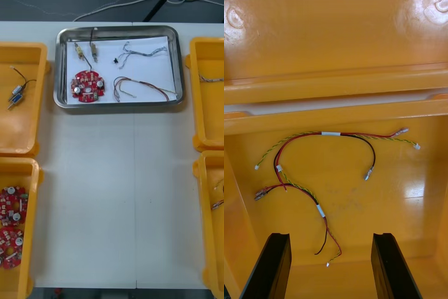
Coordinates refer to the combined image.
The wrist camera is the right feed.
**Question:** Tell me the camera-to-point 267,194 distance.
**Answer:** 26.4 centimeters

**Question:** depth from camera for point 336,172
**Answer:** 25.2 centimeters

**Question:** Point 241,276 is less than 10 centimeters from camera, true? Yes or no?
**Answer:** No

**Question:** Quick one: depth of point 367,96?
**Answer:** 17.4 centimeters

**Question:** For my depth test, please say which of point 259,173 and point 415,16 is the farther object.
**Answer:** Point 259,173

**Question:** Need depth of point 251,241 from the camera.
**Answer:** 28.8 centimeters

